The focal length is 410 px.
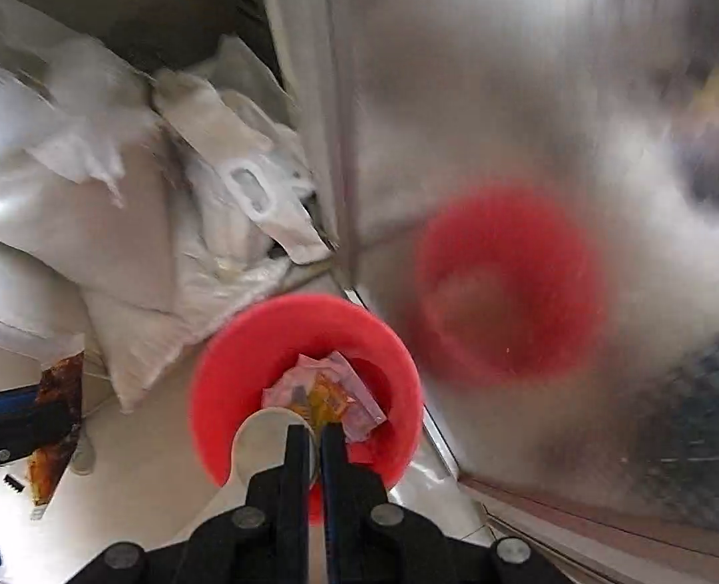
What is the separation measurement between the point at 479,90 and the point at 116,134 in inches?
10.84

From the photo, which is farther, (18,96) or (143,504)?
(143,504)

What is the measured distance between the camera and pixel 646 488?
0.14 meters

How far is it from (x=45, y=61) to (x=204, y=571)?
1.154ft

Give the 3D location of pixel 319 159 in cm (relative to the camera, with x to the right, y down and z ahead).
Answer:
(-3.0, -10.7, 31.4)

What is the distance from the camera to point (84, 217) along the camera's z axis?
1.009 feet

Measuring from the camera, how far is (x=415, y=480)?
545 millimetres

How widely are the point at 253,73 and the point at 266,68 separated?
13 mm

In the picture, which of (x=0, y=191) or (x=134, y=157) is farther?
(x=134, y=157)

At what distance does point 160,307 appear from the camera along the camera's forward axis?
0.47 m

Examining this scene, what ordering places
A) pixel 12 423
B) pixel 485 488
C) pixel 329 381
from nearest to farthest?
pixel 12 423, pixel 485 488, pixel 329 381

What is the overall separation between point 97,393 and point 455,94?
64.2 centimetres

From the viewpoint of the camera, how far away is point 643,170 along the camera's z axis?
0.277ft

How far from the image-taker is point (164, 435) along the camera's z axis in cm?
57.5

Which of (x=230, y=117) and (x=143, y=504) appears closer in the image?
(x=230, y=117)

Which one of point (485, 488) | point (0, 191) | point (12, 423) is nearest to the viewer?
point (12, 423)

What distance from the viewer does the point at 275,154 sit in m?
0.38

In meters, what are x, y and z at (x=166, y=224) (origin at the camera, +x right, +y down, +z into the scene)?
(-0.231, -0.087, 0.450)

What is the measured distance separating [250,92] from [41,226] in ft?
0.74

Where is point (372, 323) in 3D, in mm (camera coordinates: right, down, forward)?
(12, 30, 386)

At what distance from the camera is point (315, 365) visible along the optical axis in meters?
0.53

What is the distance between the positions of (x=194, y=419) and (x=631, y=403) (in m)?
0.35

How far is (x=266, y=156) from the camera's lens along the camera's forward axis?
1.261 ft
